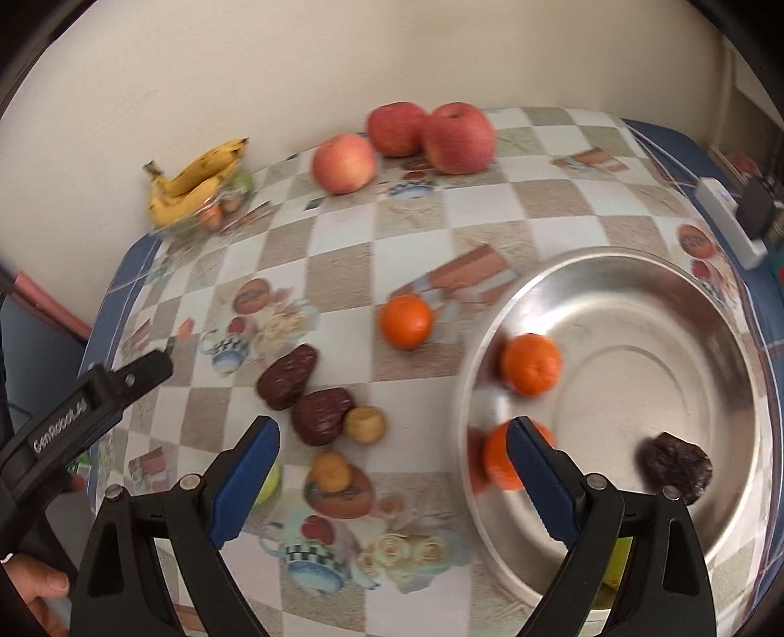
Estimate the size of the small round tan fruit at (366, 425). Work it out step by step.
Physical size: about 2.5 cm
Edges: (344, 425), (385, 425)
Size in pixels = 385 - 344 = 41 px
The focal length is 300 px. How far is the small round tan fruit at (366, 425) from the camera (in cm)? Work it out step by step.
Distance = focal length * physical size / size in pixels = 300 * 2.5 / 41 = 18.3 cm
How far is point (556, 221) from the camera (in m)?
0.205
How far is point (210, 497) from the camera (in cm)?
6.3
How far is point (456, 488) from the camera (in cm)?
13.2
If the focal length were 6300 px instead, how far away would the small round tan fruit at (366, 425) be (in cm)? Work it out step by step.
Distance = focal length * physical size / size in pixels = 6300 * 2.5 / 41 = 384.1 cm
